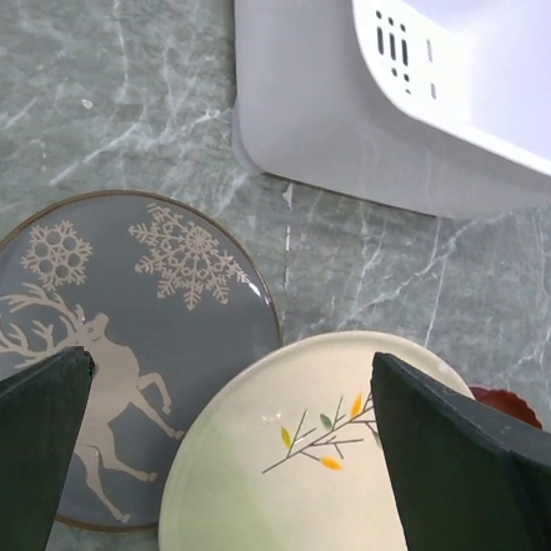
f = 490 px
- Quick one: fingertip distance to the grey reindeer plate at (128, 275) in metres?
- 0.19 metres
- How far is the cream plate at (280, 502) from where the picture was taken in metres?
- 0.28 metres
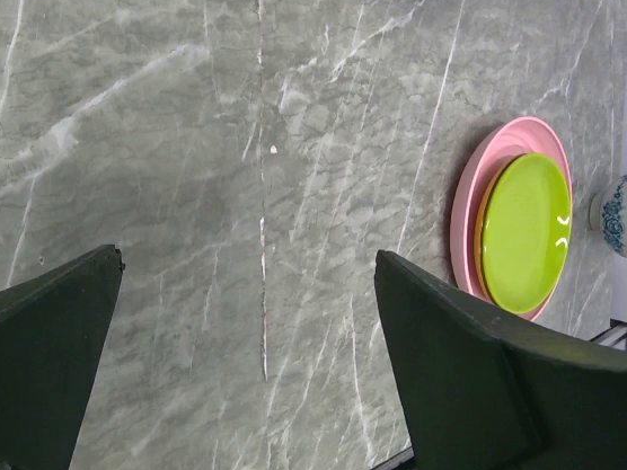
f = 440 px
- Quick one: fingertip distance to the lime plate at (528, 214) in metres?
- 0.38 metres
